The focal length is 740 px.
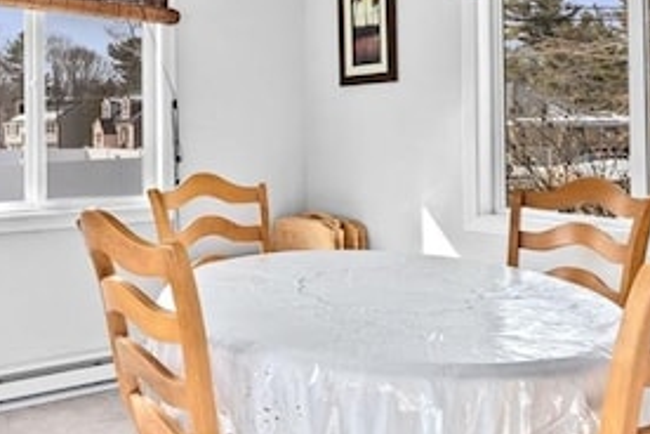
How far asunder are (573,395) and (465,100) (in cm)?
207

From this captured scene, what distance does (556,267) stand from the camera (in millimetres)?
2851

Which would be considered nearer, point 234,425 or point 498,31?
point 234,425

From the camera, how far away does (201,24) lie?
3.75 m

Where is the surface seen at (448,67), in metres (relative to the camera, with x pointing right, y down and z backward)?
(0.54, -0.68, -3.37)

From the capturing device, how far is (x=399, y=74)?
11.8ft

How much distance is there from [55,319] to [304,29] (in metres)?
2.07

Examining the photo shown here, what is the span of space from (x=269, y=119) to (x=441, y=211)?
1129 mm

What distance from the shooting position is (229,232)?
2.69m

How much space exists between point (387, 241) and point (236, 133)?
3.18ft

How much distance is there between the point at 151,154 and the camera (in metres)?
3.71

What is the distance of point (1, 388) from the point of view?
3.16 meters

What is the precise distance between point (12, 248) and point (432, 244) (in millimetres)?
1906

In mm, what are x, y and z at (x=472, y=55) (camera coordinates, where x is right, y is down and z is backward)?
(626, -708, -3282)

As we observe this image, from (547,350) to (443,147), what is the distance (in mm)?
2016

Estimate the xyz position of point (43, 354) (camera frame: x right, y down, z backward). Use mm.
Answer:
(-1299, 632, -3362)

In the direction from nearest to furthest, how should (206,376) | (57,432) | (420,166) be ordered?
(206,376) < (57,432) < (420,166)

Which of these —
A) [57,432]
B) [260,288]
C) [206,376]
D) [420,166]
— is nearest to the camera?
[206,376]

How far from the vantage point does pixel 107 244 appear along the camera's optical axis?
4.86 feet

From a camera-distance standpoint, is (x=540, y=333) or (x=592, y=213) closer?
(x=540, y=333)

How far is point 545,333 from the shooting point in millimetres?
1611

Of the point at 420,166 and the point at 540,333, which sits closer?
the point at 540,333

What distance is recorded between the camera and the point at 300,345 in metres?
1.49
